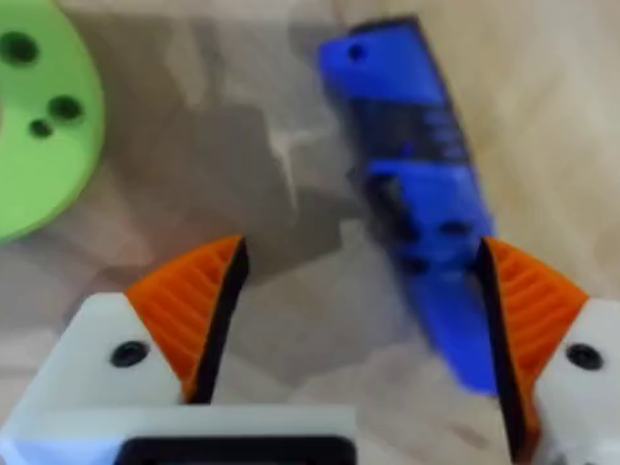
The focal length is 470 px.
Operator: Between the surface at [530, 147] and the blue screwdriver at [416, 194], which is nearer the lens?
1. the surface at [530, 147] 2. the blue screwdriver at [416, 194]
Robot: 2.
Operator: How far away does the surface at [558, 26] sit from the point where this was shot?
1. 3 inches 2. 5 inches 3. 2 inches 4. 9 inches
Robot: 4.
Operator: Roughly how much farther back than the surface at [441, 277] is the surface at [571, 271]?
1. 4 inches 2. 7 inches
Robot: 1.
